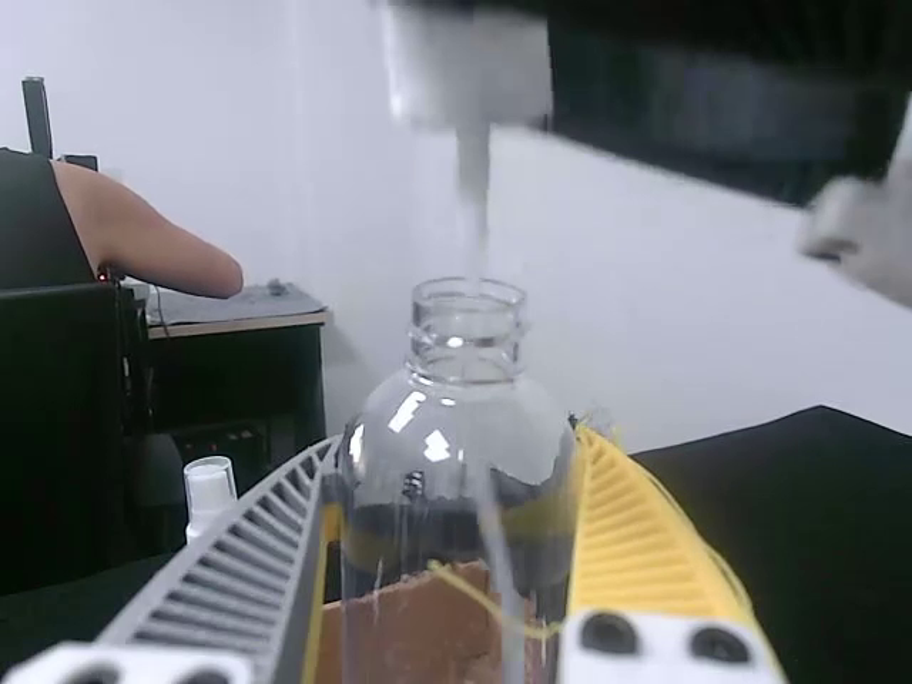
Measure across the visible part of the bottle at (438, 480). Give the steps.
Physical size ≈ 4.3 cm
Opposite edges: (341, 480), (576, 480)
Apparent size = 576 - 341 = 235 px
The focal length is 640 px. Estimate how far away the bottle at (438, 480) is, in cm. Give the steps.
Depth = focal length * physical size / apparent size = 640 * 4.3 / 235 = 11.7 cm
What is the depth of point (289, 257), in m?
1.94
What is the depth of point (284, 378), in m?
1.72
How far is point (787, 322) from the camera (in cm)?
79.5
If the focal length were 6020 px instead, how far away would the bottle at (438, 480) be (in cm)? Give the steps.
Depth = focal length * physical size / apparent size = 6020 * 4.3 / 235 = 110.2 cm
